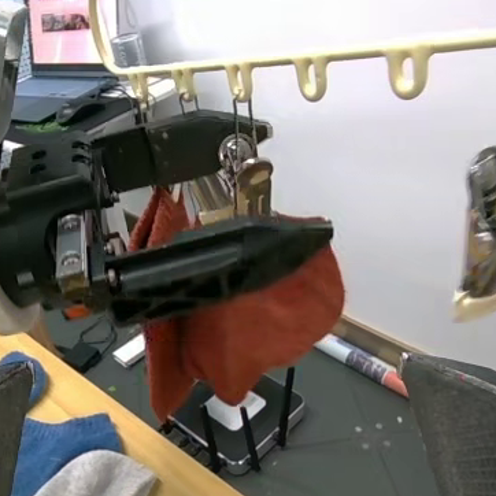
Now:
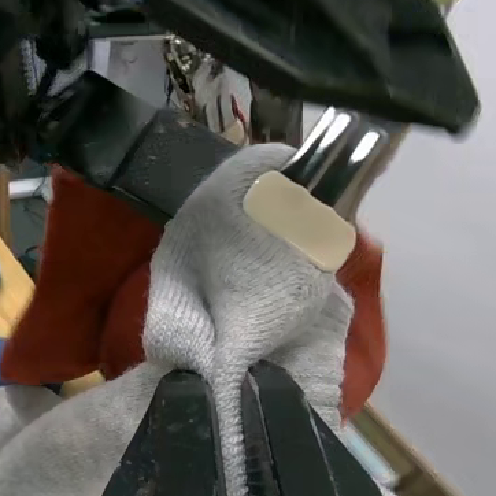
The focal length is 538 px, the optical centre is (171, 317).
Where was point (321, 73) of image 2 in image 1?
moved
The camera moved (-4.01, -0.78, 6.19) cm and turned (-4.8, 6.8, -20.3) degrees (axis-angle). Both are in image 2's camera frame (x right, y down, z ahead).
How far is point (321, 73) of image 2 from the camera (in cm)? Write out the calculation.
In image 1: it moved, so can't triangulate
Depth ~ 7.4 cm
